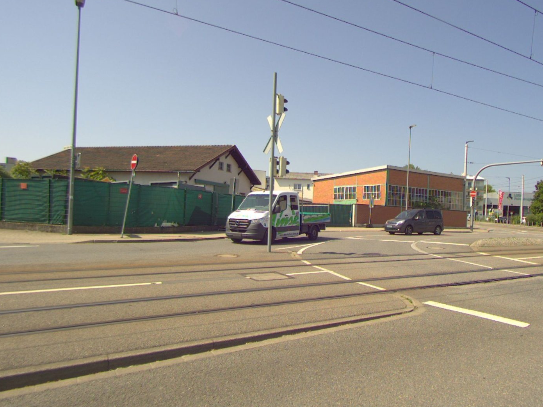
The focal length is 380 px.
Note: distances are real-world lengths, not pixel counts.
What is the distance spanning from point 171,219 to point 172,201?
908 mm

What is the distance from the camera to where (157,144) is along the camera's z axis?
43.0 meters

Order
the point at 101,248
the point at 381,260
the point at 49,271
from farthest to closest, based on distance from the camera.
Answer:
the point at 101,248 → the point at 381,260 → the point at 49,271

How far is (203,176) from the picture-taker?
121ft

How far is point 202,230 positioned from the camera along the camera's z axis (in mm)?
20084

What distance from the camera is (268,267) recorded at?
865 cm

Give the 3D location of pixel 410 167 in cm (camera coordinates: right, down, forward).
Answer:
(1428, -354, 3852)

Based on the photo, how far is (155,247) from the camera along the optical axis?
12992 mm

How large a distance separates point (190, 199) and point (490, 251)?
14236 millimetres

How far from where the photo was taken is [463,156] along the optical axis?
144 ft

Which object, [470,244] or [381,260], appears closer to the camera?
[381,260]

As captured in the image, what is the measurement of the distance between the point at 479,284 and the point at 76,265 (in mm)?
8407

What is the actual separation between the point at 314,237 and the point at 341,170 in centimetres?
2544

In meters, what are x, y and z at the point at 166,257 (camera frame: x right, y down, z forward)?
(-2.70, 1.35, 10.15)

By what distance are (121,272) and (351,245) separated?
916 cm

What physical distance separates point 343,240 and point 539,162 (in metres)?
26.9

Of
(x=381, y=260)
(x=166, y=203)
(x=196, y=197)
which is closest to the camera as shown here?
(x=381, y=260)

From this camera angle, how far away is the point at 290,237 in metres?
18.2

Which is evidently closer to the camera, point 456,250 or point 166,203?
point 456,250

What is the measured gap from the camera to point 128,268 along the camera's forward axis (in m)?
8.31

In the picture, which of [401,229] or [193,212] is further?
[401,229]

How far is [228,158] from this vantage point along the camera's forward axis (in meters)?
41.2

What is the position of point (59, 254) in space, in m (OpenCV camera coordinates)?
(-5.83, 1.35, 11.06)
